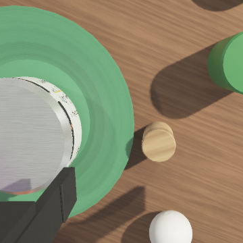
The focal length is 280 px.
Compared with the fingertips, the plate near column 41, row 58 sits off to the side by 9.2 cm left.
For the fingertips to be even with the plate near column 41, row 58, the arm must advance 7.2 cm.
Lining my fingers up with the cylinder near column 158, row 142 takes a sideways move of 0.3 cm left.
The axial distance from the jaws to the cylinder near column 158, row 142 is 4.4 cm.
